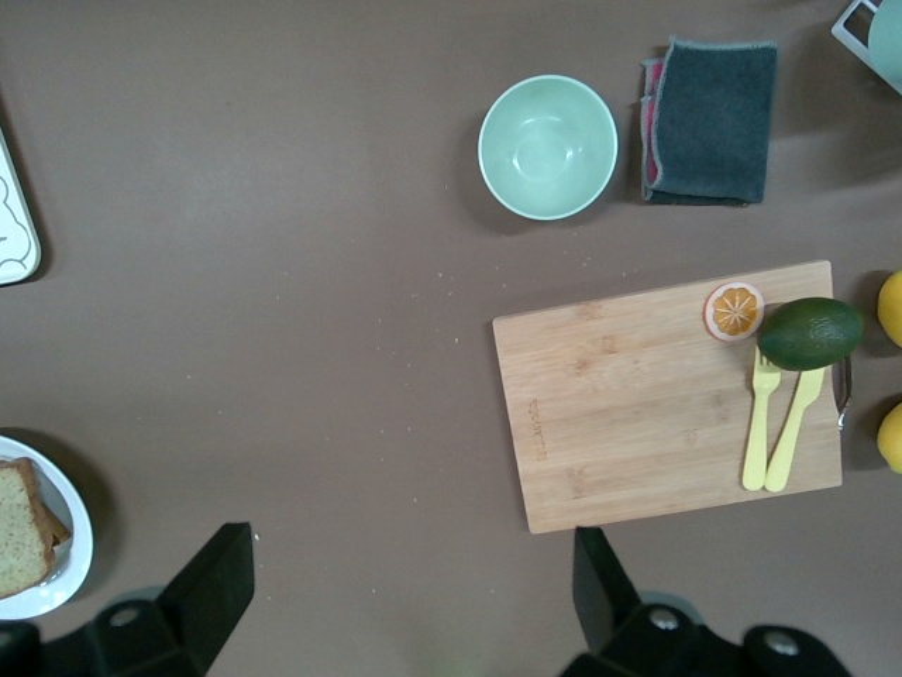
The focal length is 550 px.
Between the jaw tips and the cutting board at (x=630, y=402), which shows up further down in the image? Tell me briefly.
In the image, the jaw tips appear further down.
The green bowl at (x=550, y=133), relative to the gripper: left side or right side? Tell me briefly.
Hmm, right.
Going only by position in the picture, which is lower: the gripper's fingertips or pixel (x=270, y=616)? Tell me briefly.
Pixel (x=270, y=616) is lower in the picture.
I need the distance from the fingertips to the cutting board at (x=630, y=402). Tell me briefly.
My estimate: 43.5 cm.
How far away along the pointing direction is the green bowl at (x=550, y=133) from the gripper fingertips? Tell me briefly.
That'd be 36.5 cm.
